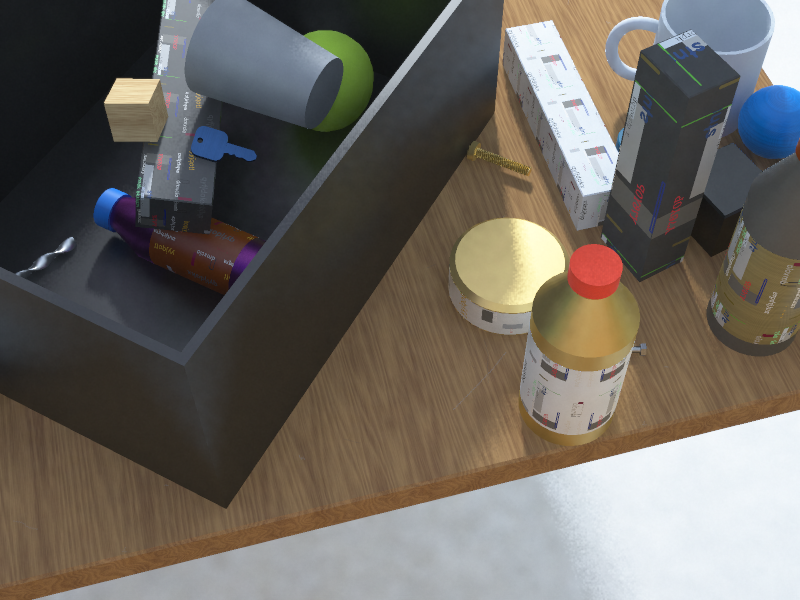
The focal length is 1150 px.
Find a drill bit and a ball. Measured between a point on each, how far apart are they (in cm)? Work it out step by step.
Drill bit: pixel (48, 258), depth ≈ 84.4 cm
Ball: pixel (771, 121), depth ≈ 86.8 cm
Gap in the image plane ≈ 54.8 cm
Depth gap = 86.8 - 84.4 = 2.4 cm
Total distance = √(gap in the image plane² + depth gap²) = √(54.8² + 2.4²) = 54.9 cm
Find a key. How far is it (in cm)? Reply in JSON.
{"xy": [217, 146], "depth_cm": 79.1}
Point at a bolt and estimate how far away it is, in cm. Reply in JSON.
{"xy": [496, 159], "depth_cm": 89.8}
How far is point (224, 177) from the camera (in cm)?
89.8
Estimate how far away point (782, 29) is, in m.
2.259
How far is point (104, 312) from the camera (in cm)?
82.3
